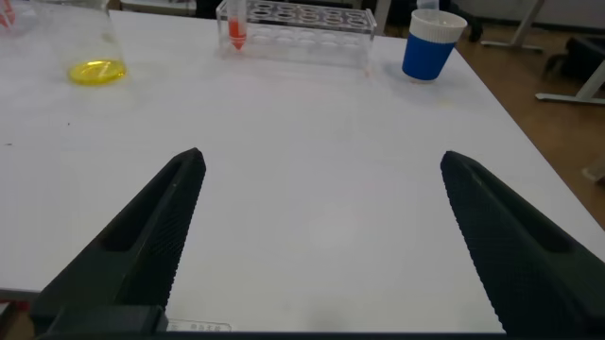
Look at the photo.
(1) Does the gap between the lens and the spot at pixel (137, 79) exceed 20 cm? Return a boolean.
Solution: True
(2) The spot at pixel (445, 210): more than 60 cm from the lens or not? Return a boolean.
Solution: False
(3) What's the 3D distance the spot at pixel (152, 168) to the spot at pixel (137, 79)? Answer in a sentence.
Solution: The real-world distance between the spot at pixel (152, 168) and the spot at pixel (137, 79) is approximately 19.1 cm.
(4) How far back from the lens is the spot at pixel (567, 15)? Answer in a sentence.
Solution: The depth of the spot at pixel (567, 15) is 313.6 cm.
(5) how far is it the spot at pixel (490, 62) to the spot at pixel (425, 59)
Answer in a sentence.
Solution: Between the spot at pixel (490, 62) and the spot at pixel (425, 59), the distance is 247.1 cm.
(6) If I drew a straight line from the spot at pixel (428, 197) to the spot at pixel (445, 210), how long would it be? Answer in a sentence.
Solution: The vector from the spot at pixel (428, 197) to the spot at pixel (445, 210) has a length of 2.0 cm.
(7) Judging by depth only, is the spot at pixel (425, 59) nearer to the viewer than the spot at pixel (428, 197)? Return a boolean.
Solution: False
